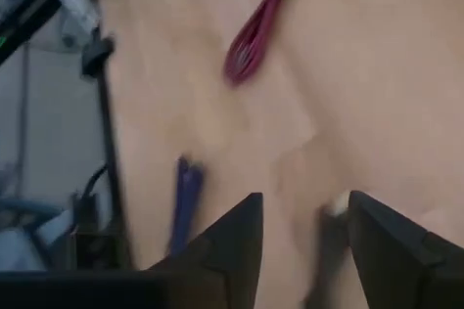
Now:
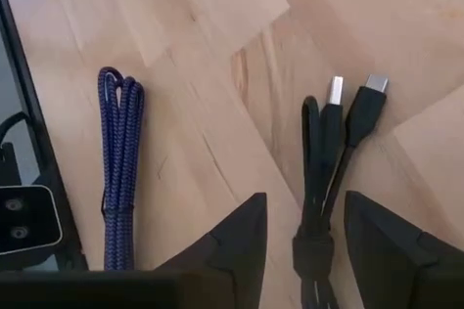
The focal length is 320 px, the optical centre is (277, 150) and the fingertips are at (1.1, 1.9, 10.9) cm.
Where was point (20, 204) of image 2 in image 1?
[97, 246]
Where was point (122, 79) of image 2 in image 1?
[188, 167]
